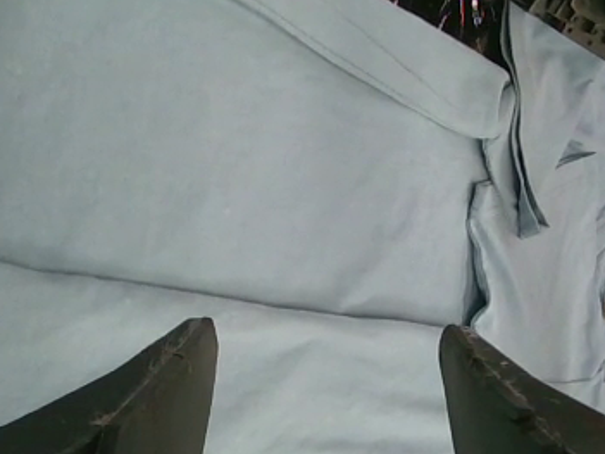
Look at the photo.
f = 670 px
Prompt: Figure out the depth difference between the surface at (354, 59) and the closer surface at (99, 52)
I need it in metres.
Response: 0.097 metres

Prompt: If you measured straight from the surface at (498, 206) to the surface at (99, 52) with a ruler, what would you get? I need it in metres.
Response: 0.316 metres

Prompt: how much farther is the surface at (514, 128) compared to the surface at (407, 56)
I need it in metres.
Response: 0.073 metres

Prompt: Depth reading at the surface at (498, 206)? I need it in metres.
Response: 0.498 metres

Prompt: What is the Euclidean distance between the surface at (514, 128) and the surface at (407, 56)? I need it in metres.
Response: 0.122 metres

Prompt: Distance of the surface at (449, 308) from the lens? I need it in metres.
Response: 0.462 metres

